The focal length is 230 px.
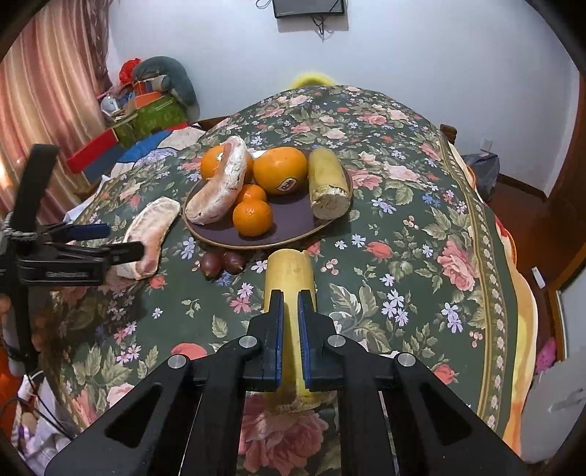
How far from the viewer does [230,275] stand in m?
0.189

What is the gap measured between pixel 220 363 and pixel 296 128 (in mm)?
445

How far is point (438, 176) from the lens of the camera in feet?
0.925

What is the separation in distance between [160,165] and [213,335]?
1.067ft

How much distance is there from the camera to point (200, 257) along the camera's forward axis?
0.209 metres

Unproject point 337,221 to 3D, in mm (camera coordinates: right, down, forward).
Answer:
(49, -20, 213)

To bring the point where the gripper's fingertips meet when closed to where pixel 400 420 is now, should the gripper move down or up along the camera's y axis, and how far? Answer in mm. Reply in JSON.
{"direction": "down", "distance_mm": 17}

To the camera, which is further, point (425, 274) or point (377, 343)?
point (425, 274)

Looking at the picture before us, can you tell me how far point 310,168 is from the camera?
0.221 meters

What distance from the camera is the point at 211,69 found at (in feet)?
3.834

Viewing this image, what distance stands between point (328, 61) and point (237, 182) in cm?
133.1

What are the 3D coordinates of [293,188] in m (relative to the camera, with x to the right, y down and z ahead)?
(0.008, -0.057, 0.235)

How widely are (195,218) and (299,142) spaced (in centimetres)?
25.0

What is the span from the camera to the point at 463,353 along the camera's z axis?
0.405 feet

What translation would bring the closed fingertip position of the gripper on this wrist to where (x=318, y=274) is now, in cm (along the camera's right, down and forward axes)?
(2.4, -1.2, 4.7)

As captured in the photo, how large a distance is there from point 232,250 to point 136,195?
20.6 cm

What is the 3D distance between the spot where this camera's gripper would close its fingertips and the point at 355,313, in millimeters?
53

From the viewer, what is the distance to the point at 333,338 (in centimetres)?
7.8

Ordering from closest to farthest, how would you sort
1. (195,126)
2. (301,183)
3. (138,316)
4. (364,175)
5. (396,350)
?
(396,350), (138,316), (301,183), (364,175), (195,126)

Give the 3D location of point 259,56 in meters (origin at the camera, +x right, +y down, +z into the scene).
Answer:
(-0.171, -1.177, 1.061)

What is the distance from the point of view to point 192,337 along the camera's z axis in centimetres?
14.7

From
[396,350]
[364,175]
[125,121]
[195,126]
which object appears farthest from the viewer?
[125,121]

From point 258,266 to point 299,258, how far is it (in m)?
0.057

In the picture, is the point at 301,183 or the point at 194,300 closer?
the point at 194,300

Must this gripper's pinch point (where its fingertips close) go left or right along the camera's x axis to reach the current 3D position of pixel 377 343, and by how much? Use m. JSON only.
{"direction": "right", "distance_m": 0.061}

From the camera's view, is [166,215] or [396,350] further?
[166,215]

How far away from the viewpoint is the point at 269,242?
0.624 ft
